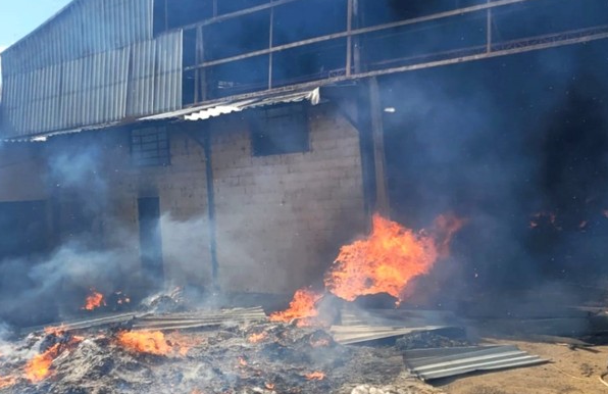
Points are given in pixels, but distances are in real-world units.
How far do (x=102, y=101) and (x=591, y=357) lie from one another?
14669 mm

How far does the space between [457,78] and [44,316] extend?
35.9 feet

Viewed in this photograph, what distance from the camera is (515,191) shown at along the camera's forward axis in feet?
48.7

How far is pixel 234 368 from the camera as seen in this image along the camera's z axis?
8830 millimetres

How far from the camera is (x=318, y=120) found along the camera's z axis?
528 inches

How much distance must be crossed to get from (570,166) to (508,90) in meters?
2.51

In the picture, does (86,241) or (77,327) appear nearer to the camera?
(77,327)

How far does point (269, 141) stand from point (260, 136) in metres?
0.30

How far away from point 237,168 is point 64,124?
8143 mm

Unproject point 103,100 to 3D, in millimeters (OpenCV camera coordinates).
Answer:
(-6236, -3006, 18212)

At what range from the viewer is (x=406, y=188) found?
13678 millimetres

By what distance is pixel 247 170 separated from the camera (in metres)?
14.5

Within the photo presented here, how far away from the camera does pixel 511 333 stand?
441 inches

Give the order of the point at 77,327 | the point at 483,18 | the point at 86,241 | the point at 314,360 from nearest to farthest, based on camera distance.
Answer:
the point at 314,360, the point at 77,327, the point at 483,18, the point at 86,241

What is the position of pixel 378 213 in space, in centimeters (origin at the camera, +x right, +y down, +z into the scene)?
(154, 36, 1295)

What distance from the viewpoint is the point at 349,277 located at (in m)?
13.1

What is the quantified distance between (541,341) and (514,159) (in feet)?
17.4

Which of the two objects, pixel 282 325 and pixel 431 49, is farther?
pixel 431 49

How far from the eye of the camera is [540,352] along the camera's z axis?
32.9 feet

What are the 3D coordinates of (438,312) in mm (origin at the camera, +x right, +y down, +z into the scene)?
(2538, 2224, 11938)

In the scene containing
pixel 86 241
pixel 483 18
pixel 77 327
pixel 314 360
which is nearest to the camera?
pixel 314 360

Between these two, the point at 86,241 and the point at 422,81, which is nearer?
the point at 422,81

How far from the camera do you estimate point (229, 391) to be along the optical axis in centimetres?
806
